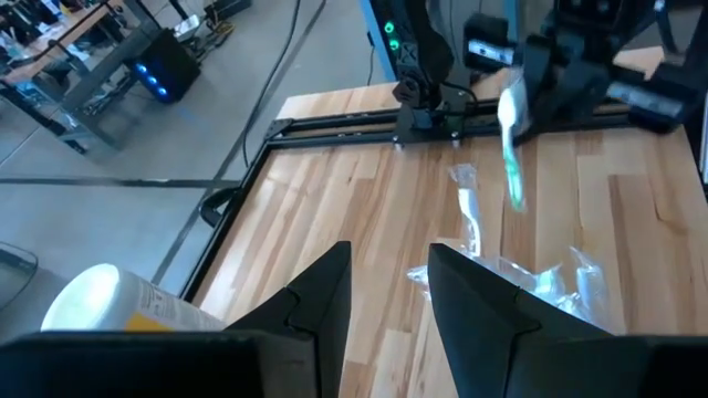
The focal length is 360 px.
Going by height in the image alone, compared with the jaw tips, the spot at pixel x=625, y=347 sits lower.
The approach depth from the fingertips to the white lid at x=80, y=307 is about 234 mm.
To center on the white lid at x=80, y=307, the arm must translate left.
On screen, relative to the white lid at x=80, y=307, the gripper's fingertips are higher.
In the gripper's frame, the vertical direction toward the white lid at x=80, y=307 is down.
